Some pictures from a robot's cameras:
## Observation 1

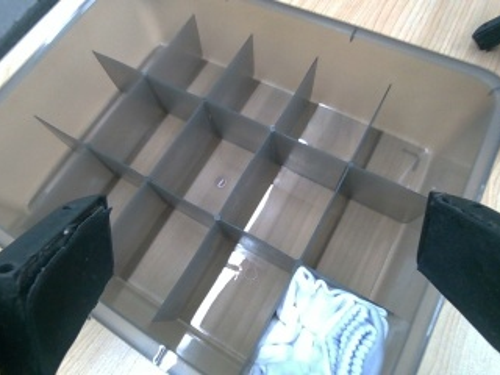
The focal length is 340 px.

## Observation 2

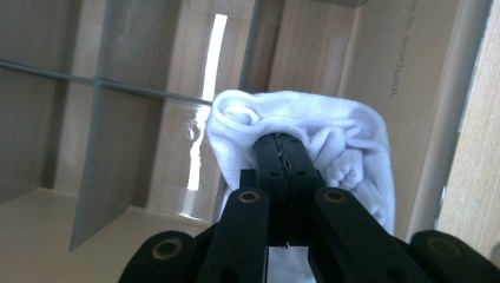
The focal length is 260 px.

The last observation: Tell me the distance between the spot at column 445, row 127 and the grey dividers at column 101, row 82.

12.1 cm

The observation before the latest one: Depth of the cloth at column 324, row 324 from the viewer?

18.5 cm

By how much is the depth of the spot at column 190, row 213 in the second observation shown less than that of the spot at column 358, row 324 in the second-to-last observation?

2.6 cm

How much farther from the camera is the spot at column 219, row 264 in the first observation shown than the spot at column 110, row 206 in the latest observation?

11.9 cm

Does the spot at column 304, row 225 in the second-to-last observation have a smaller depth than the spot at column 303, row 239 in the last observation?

no

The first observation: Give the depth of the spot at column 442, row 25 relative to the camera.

32.4 cm

